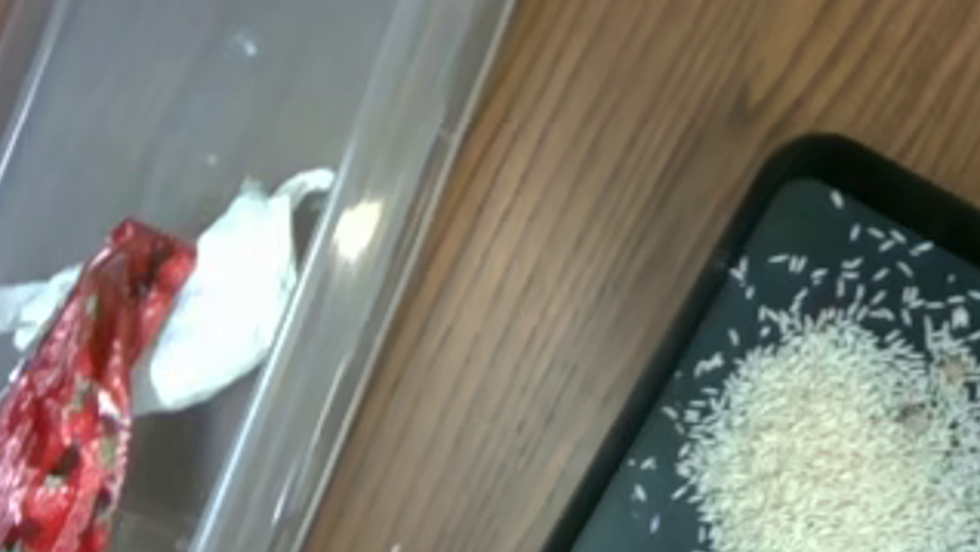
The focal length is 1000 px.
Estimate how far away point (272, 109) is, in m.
0.397
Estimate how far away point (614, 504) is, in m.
0.385
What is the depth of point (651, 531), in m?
0.383
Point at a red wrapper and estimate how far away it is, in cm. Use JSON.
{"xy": [16, 525], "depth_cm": 32.6}
